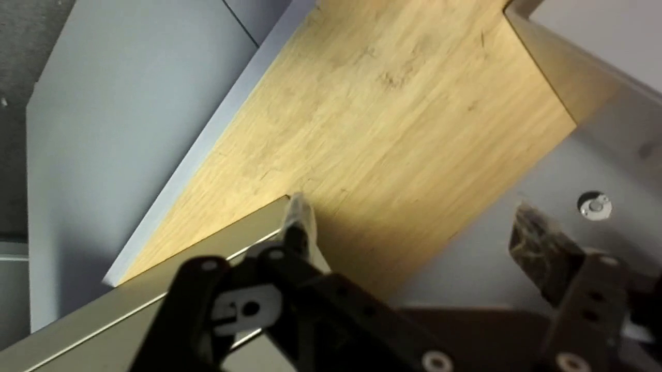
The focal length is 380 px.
1. Find the distance between the spot at (556, 187) and the camera. In m, please. A rough figure will do. Reply in plain English.
From where the picture was taken, the spot at (556, 187) is about 0.67 m away.
2. Quick one: the spot at (410, 313) or the spot at (212, 138), which is farther out from the camera? Reply in plain English.
Of the spot at (212, 138) and the spot at (410, 313), the more remote from the camera is the spot at (212, 138).
3. Determine whether the spot at (195, 101) is positioned farther from the camera than the spot at (560, 270).
yep
4. I want to know how far the spot at (129, 215) is from the camera. In m, please. A rough figure will do. Reply in plain English.
The camera sees the spot at (129, 215) at a depth of 0.45 m.
5. distance from camera to the spot at (164, 36)? In m, please. A rough figure will do. Reply in plain English.
Relative to the camera, the spot at (164, 36) sits at a depth of 0.43 m.
